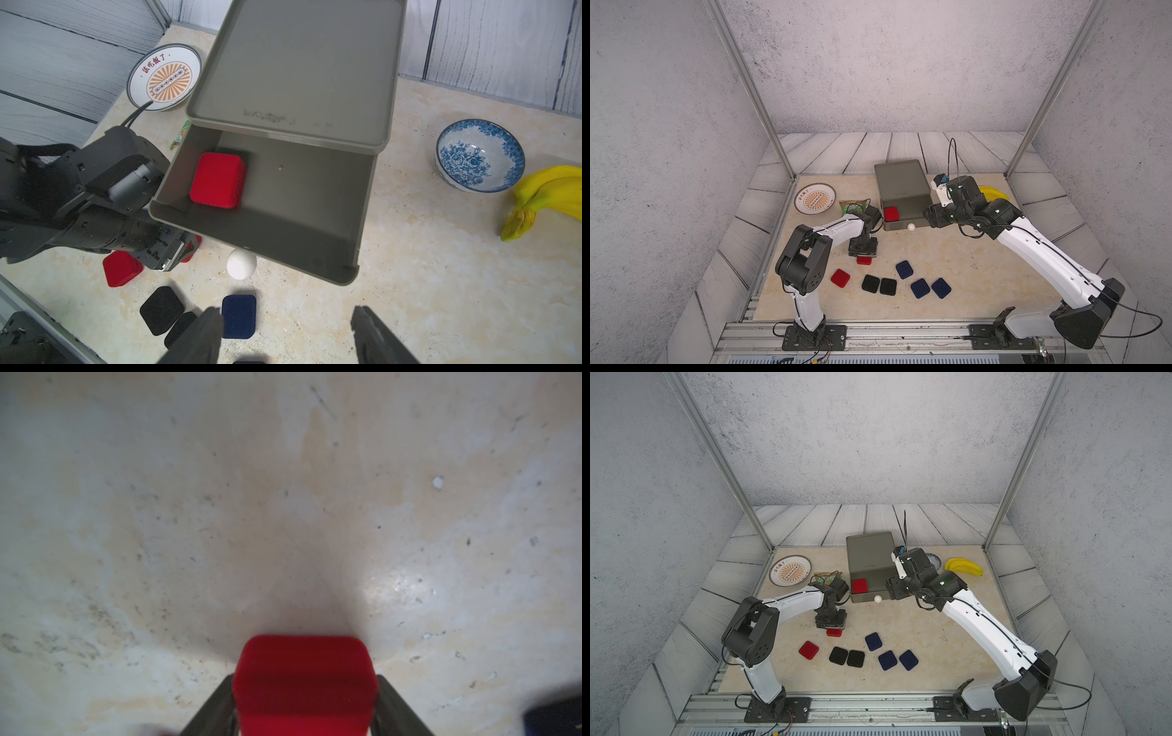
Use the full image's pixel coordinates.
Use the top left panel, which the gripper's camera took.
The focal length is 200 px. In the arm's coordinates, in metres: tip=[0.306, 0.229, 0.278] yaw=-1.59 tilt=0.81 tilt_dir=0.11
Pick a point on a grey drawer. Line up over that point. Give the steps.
Grey drawer: pixel (362, 221)
Where the gripper would land: (309, 282)
Error right in the image ≈ 0.051 m
Error up in the image ≈ 0.051 m
Image right, in the arm's axes = (cos(yaw), sin(yaw)) = (cos(-1.59), sin(-1.59)) = (-0.019, -1.000)
Image up, in the arm's axes = (-sin(yaw), cos(yaw)) = (1.000, -0.019)
Move = error right × image right + error up × image up = 0.051 × (-0.019, -1.000) + 0.051 × (1.000, -0.019) = (0.050, -0.052) m
Target = tip + move = (0.306, 0.229) + (0.050, -0.052) = (0.356, 0.177) m
Length of the move = √(0.050² + (-0.052)²) = 0.072 m
Lined up before moving (within 0.02 m)? 0.072 ≥ 0.02, so no
